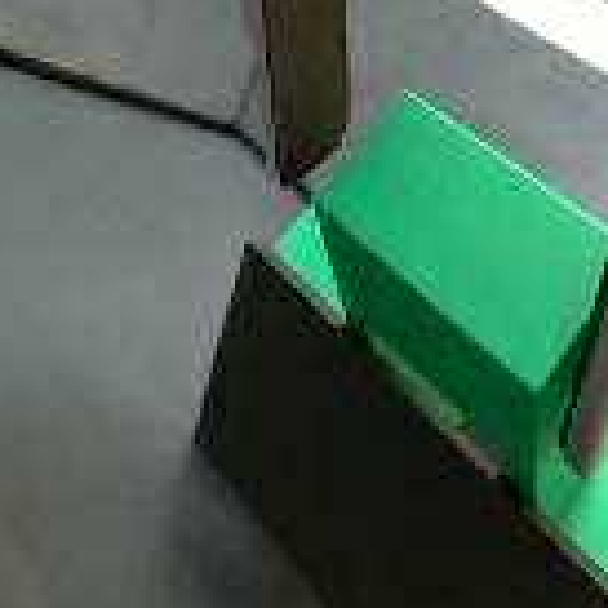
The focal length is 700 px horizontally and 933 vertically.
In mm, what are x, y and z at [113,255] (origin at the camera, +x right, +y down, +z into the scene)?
(-74, -14, 287)

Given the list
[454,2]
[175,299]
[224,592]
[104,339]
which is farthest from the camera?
[454,2]

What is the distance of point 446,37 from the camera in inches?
21.24

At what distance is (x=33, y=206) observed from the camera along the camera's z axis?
290 millimetres

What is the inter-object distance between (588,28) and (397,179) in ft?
1.68

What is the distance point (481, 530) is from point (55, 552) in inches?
3.64

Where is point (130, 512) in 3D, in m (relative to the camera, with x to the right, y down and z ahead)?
(-0.042, 0.039, 0.174)

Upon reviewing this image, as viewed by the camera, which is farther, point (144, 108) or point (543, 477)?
point (144, 108)

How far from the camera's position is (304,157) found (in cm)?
16.1

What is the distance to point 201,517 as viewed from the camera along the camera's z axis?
0.18m

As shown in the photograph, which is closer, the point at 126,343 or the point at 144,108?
the point at 126,343

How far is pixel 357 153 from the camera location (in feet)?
0.51

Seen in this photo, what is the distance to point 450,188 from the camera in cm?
14.4

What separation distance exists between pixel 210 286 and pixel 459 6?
0.34 meters

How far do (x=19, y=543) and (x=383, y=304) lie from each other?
0.284 feet

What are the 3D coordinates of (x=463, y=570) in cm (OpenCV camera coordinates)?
(3.5, 4.4, 14.8)

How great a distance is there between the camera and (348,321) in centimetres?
17.9

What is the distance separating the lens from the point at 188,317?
0.27m

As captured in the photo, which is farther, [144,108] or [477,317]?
[144,108]

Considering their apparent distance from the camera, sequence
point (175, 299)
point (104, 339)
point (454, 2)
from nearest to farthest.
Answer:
point (104, 339) < point (175, 299) < point (454, 2)

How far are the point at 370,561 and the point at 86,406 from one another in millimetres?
88

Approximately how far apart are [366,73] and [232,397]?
1.240 feet

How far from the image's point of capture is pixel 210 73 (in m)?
0.53
